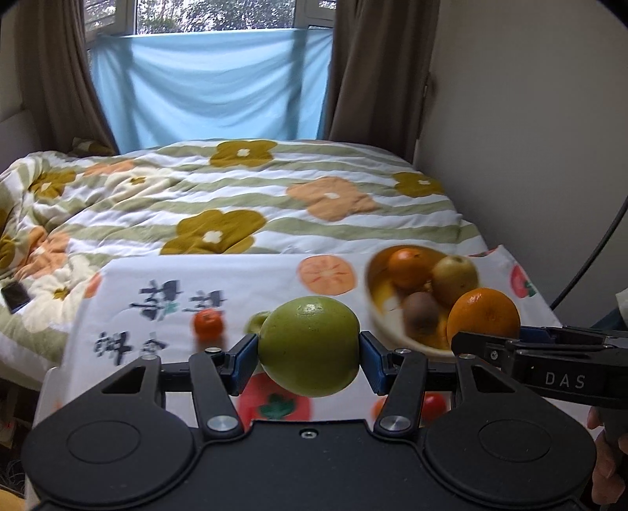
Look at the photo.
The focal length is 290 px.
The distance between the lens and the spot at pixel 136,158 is one hundred two centimetres.
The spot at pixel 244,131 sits one hundred forty-six centimetres from the camera.
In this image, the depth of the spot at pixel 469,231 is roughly eighty-four centimetres.
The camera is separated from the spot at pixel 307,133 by one hundred fifty-five centimetres.
